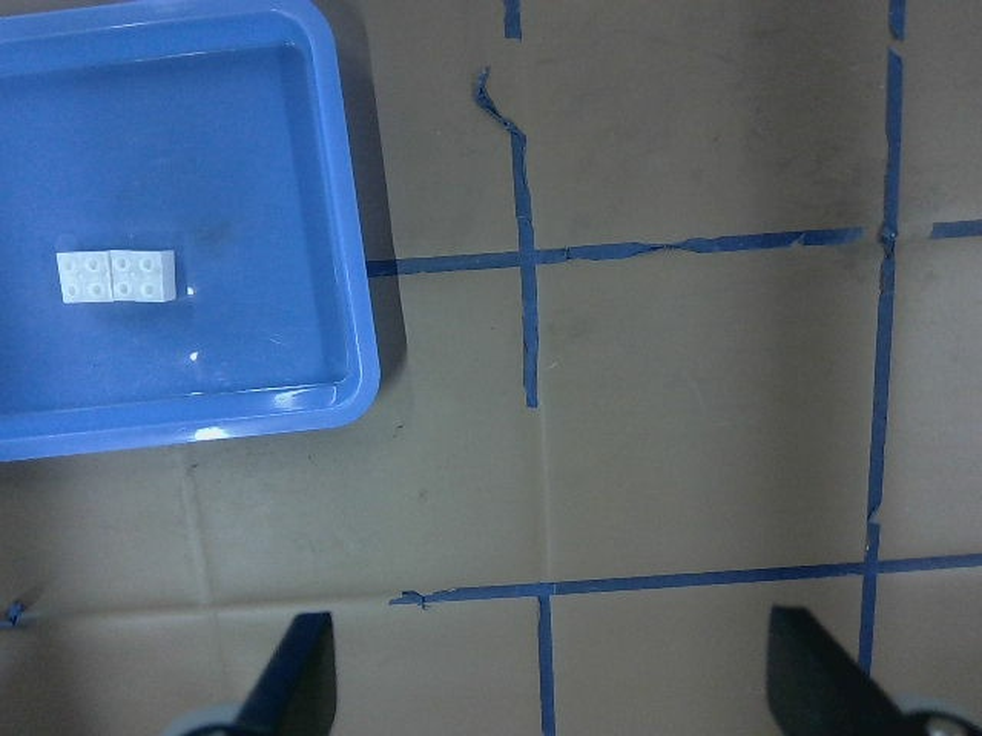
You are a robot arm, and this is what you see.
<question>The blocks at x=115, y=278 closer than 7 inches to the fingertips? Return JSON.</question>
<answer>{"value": false}</answer>
